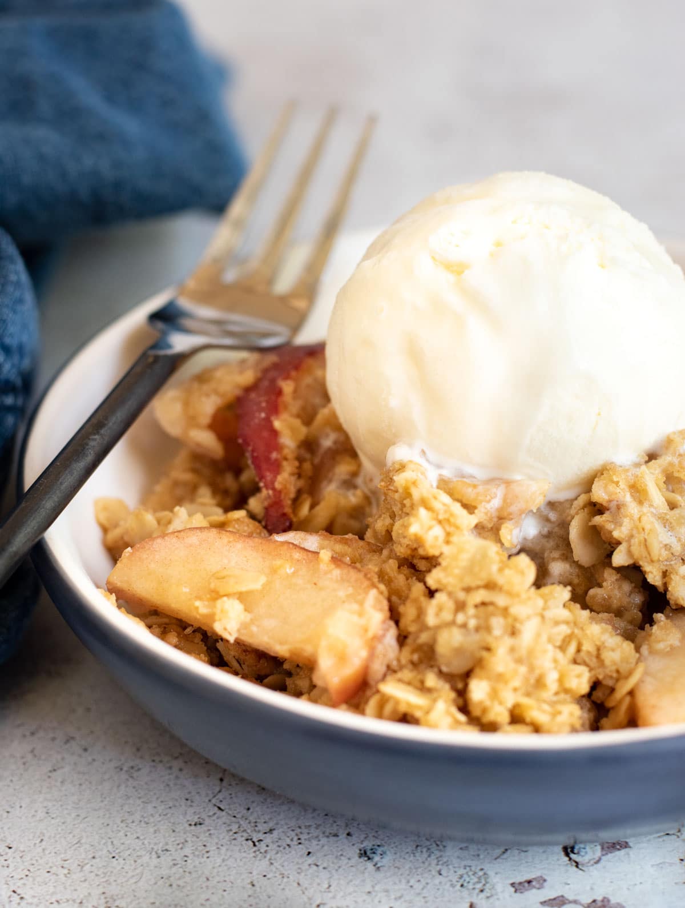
<question>Which has the larger distance to the camera, the fork tine near [330, 224] or the apple slice with red skin near [268, 600]?
A: the apple slice with red skin
B: the fork tine</question>
<answer>B: the fork tine</answer>
<question>How far off is the surface at [560, 546] from whoever took this picture?
A: 45.6 cm
B: 27.0 cm
C: 77.0 cm</question>
<answer>B: 27.0 cm</answer>
<question>is the surface at [432, 619] further away than 41 cm from cam
A: Yes
B: No</question>
<answer>B: No</answer>
<question>Guess how far the surface at [501, 319] is from the lens.
A: 51.3 cm
B: 13.7 cm
C: 26.5 cm</question>
<answer>C: 26.5 cm</answer>
<question>I want to know how far the surface at [314, 511] is from the camera.
A: 12.5 cm
B: 18.9 cm
C: 28.5 cm</question>
<answer>C: 28.5 cm</answer>
